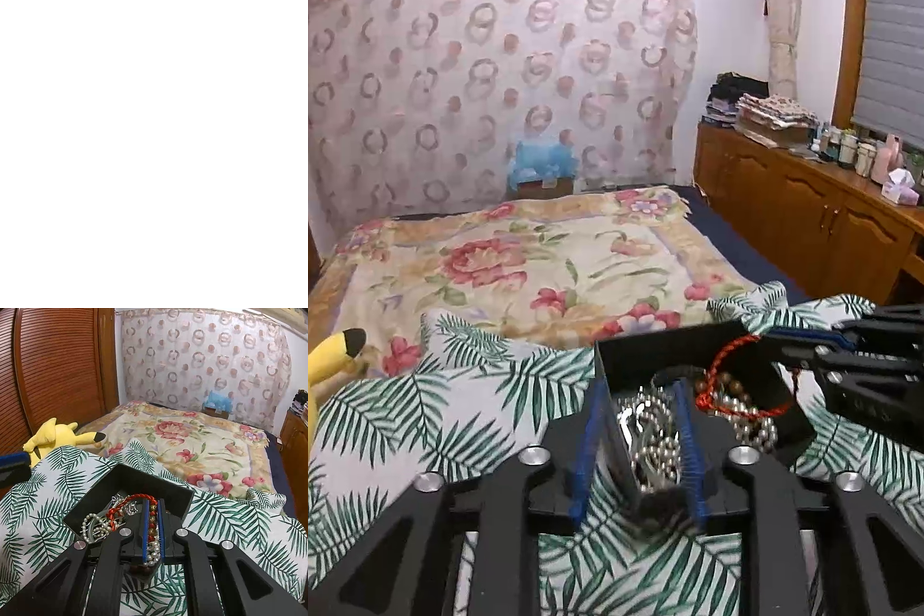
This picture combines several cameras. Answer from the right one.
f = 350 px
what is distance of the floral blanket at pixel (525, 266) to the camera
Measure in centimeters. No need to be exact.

The depth is 99 centimeters.

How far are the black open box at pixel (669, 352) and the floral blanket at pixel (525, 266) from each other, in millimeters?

I'd say 779 millimeters.

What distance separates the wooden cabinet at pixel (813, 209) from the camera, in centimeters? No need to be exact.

Close to 133 centimeters.

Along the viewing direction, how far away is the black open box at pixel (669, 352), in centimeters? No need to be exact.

Approximately 29 centimeters.

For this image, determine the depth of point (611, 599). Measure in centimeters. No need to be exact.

I'd say 17 centimeters.

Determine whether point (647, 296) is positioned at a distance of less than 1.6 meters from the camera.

yep

